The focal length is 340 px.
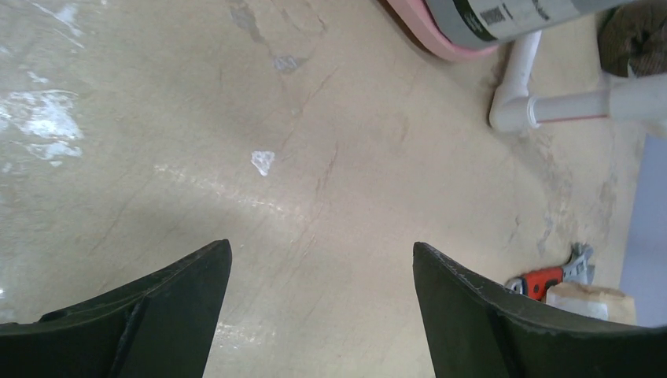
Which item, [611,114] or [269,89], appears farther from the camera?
[611,114]

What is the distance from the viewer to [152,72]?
190 millimetres

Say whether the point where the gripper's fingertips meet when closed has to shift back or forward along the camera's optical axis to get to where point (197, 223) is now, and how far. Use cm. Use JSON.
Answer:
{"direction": "forward", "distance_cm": 5.9}

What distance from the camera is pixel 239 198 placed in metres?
0.222

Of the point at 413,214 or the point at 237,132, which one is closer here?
the point at 237,132

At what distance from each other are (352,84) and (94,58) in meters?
0.169

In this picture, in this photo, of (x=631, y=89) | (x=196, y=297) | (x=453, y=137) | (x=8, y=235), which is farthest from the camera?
(x=453, y=137)

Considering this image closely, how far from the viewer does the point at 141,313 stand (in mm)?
78

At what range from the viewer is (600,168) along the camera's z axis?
581mm

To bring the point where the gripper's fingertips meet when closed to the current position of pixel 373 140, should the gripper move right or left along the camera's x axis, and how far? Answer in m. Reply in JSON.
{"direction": "right", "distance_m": 0.037}

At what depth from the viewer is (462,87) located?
350 millimetres

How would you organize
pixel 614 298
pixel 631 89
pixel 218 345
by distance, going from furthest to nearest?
pixel 614 298
pixel 631 89
pixel 218 345

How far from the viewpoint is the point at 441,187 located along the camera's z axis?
1.108 feet

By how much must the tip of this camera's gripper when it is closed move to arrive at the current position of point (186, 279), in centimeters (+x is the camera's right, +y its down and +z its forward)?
(-3.9, 0.3, -4.6)

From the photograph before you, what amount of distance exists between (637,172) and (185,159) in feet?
2.869

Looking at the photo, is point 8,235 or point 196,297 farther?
point 8,235

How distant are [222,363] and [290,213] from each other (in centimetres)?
10.8

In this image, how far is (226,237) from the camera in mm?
218

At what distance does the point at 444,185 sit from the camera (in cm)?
34.0

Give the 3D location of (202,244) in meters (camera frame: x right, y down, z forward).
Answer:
(-0.084, 0.033, 0.210)

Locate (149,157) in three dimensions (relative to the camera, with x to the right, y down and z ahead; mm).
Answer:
(-107, -19, 191)

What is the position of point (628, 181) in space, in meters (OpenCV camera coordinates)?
(0.578, -0.018, 0.668)

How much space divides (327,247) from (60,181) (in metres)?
0.169

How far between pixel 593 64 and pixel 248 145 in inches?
23.61

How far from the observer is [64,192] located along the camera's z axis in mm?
170

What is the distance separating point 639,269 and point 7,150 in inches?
37.92

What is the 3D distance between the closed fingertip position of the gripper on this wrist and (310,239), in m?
0.107
